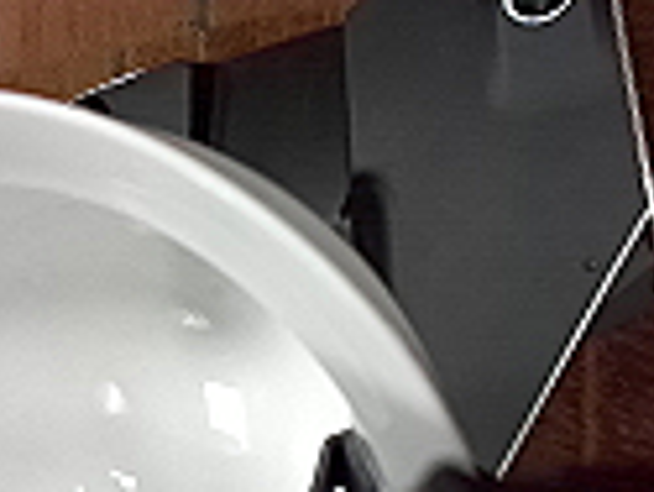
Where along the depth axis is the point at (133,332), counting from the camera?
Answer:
15.3 cm
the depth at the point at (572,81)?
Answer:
37.6 cm
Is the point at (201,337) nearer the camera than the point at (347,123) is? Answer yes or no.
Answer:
yes
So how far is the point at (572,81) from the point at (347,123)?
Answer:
18.7 cm
